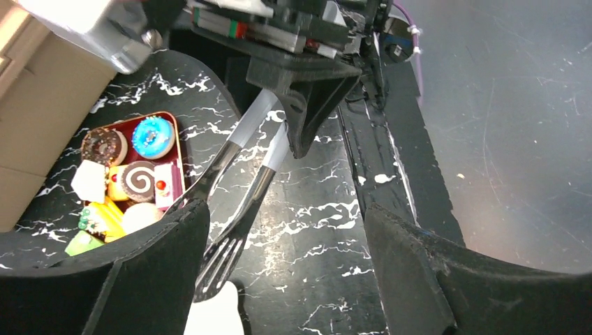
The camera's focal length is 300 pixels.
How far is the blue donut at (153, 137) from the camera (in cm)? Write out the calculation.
Actual span ≈ 6.8 cm
Opposite edges: (143, 157), (163, 118)
Span in the image = sqrt((163 - 143)^2 + (157 - 118)^2) = 44 px
Distance = focal length * actual span / span in the image = 300 * 6.8 / 44 = 46.4 cm
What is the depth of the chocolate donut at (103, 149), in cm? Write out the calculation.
Actual span ≈ 5.7 cm
Opposite edges: (100, 163), (110, 129)
Span in the image = sqrt((110 - 100)^2 + (163 - 129)^2) = 35 px
Distance = focal length * actual span / span in the image = 300 * 5.7 / 35 = 48.9 cm
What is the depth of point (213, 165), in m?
0.241
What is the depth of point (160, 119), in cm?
47.8
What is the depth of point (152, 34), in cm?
10.5
